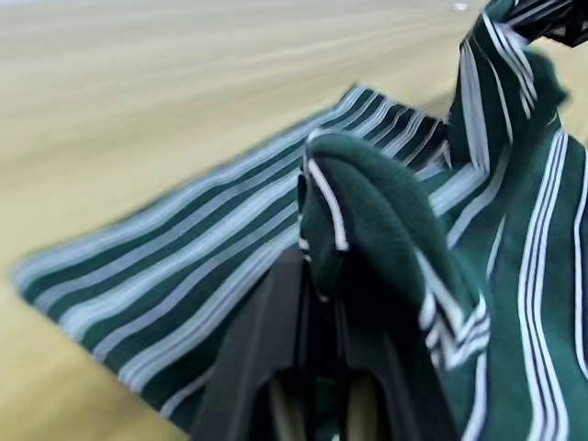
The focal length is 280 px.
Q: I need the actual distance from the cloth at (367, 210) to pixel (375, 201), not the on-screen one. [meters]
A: 0.003 m.
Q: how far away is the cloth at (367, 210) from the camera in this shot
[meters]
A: 0.062 m.
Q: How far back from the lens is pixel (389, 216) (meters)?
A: 0.062 m.
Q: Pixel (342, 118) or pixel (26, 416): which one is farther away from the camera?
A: Pixel (342, 118).
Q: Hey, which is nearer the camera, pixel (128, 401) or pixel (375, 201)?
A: Pixel (375, 201).
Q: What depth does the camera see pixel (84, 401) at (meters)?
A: 0.108 m.
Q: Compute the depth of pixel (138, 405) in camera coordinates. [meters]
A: 0.110 m.
